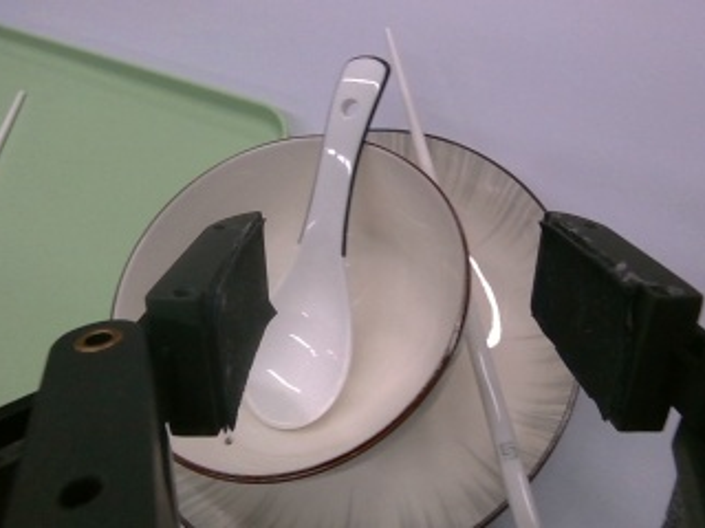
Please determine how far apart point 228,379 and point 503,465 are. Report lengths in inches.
3.9 in.
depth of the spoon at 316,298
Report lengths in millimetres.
180 mm.
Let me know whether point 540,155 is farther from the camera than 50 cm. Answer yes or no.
No.
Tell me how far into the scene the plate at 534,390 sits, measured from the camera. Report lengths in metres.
0.170 m.
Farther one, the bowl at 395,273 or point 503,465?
The bowl at 395,273.
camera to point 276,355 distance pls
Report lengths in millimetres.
182 mm.
